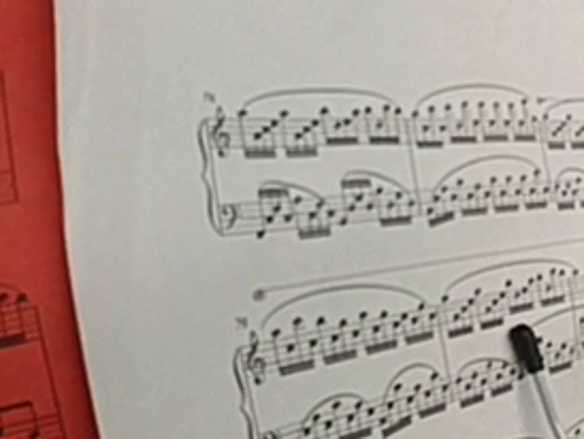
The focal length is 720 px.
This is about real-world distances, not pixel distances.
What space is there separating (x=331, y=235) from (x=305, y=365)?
1.15 inches

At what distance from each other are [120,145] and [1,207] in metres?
0.026

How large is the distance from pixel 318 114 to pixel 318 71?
0.033ft

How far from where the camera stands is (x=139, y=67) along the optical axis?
0.460 ft

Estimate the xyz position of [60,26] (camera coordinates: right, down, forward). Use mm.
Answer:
(-45, -38, 132)

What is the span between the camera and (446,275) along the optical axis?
172mm

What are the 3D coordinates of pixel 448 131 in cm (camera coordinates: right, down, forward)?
(4.0, -2.3, 18.0)

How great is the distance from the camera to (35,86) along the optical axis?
0.433 ft

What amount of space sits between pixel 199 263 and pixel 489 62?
101 mm

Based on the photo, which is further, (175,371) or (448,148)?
(448,148)

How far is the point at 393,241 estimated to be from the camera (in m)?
0.166

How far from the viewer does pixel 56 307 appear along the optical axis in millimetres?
128

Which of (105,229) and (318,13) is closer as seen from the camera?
(105,229)

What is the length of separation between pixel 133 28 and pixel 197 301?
0.056m

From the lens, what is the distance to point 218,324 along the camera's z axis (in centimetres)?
14.1

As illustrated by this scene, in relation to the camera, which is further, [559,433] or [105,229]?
[559,433]

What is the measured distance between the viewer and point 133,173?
0.450 ft

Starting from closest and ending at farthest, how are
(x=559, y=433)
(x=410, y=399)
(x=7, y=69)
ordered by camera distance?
(x=7, y=69) < (x=410, y=399) < (x=559, y=433)

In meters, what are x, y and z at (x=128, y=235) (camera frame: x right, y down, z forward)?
(-0.031, 0.003, 0.135)

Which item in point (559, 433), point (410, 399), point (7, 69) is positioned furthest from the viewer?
point (559, 433)

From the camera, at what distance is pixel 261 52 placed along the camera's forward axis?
0.508 ft

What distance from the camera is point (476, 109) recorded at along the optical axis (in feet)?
0.608

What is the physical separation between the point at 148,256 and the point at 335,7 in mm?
75
